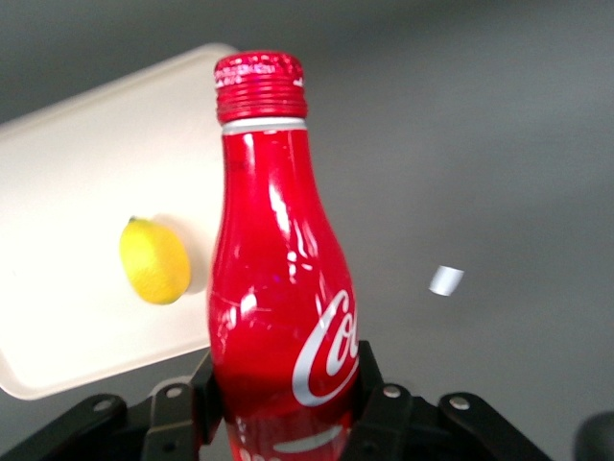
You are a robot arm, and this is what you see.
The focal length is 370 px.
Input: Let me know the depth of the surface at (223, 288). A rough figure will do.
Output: 11 cm
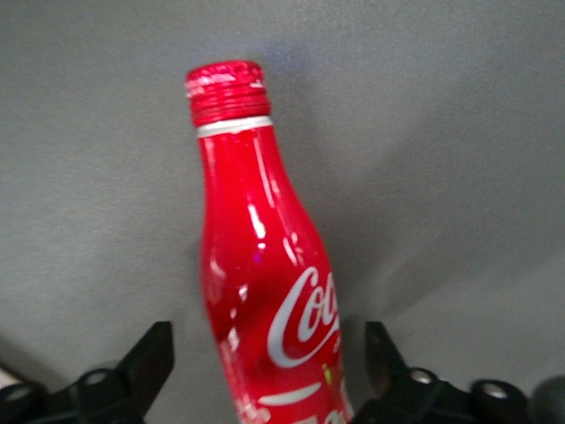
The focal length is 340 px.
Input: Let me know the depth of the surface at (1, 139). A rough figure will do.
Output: 14 cm
